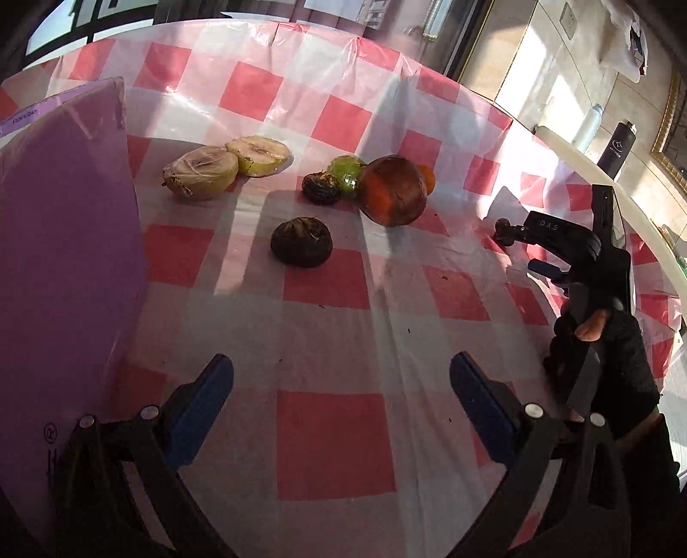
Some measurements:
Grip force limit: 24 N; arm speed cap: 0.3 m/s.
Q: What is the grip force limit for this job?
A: 24 N
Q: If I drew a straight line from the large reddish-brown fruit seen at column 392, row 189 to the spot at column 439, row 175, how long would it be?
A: 6.3 in
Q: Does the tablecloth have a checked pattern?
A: Yes, it's checked.
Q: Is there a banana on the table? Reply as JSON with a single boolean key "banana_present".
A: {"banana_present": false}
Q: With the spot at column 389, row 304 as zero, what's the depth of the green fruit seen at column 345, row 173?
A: 2.7 in
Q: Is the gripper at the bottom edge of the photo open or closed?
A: The gripper is open.
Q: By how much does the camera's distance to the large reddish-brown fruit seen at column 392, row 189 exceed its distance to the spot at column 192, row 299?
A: 2.7 in
